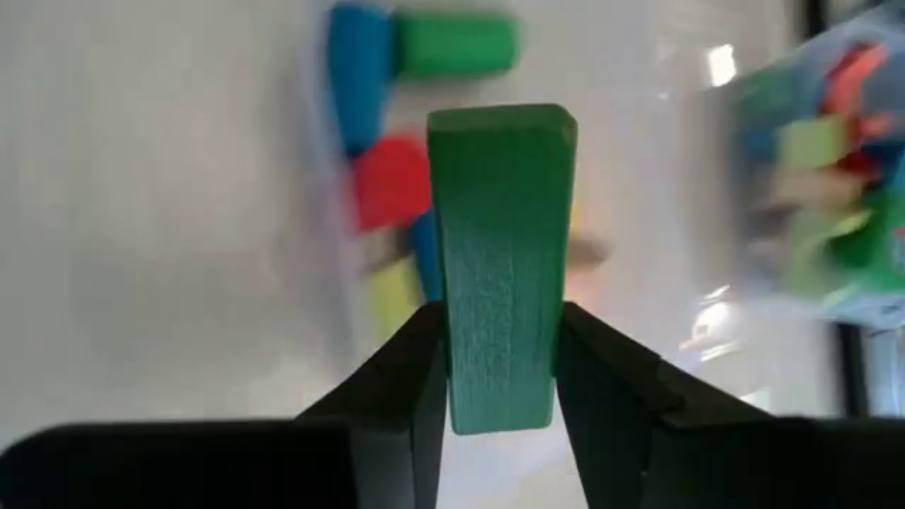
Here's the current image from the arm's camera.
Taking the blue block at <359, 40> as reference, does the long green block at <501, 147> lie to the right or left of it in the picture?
Right
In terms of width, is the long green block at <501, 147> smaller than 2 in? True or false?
True
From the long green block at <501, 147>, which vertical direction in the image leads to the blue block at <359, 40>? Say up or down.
Up
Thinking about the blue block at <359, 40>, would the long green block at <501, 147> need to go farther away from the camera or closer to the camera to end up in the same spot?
Farther
